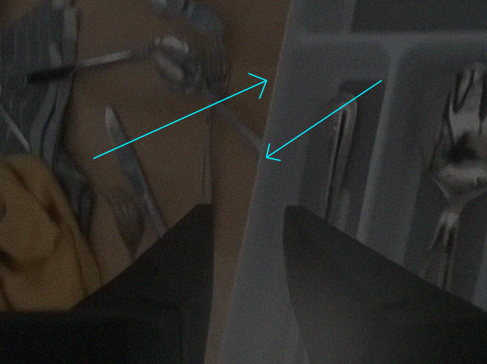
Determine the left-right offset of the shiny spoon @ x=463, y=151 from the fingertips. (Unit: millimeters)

109 mm right

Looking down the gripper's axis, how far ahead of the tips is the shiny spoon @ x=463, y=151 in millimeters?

90 mm

